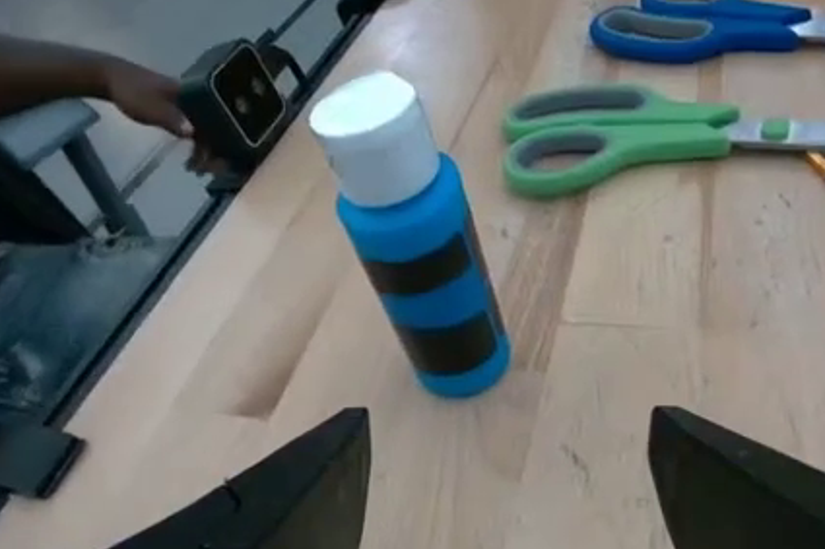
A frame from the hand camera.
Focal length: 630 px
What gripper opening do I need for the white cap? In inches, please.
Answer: 1.0
